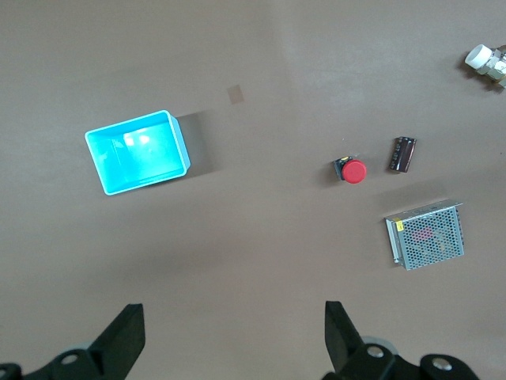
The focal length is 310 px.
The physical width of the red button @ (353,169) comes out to 1.5 inches.
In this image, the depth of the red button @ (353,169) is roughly 19.9 inches.
